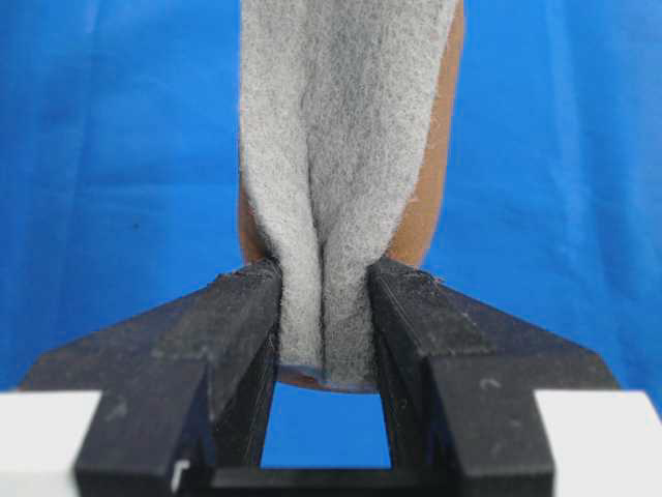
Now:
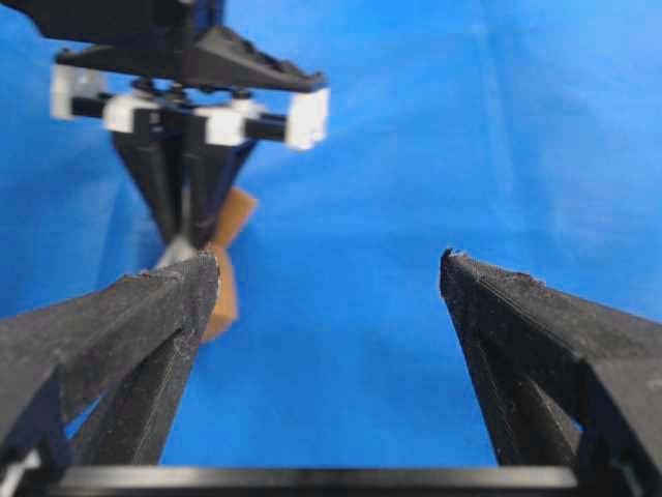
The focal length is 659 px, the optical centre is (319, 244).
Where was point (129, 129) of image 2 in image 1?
moved
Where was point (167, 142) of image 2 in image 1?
moved
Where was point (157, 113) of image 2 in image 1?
moved
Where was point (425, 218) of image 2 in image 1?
[466, 187]
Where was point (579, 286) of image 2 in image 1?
[654, 286]
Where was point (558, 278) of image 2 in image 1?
[628, 273]
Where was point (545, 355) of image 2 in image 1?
on the gripper
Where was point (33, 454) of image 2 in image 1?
on the gripper
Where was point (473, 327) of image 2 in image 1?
on the gripper
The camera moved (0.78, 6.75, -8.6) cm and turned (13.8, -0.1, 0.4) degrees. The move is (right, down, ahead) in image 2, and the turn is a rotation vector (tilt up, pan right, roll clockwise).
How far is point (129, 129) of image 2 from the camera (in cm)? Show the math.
In image 1: it moved, so can't triangulate
Depth ≈ 31.3 cm
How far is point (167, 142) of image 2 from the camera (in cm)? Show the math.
In image 1: it moved, so can't triangulate
Depth ≈ 32.5 cm
